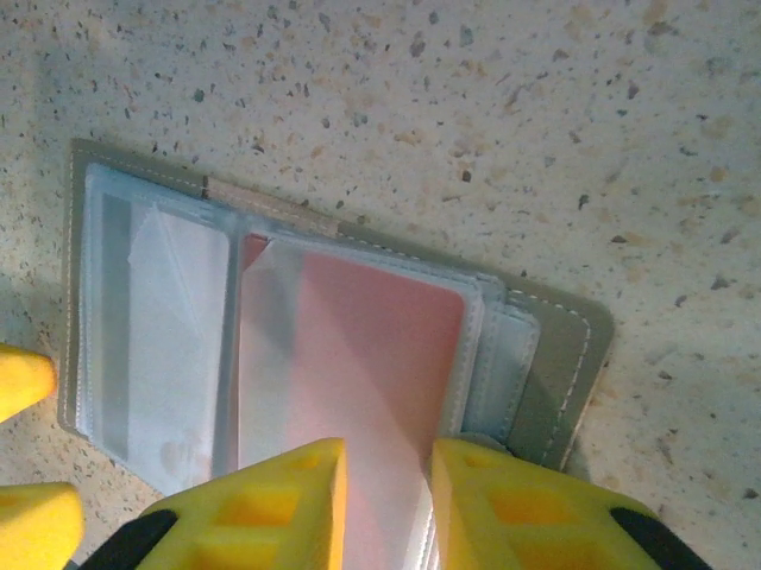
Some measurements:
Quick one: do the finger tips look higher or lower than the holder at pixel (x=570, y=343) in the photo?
lower

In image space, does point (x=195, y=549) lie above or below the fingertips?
below

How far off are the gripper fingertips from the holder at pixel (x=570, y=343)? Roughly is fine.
around 4 centimetres

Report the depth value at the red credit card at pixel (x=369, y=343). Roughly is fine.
around 10 centimetres

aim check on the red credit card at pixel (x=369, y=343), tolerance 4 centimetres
yes

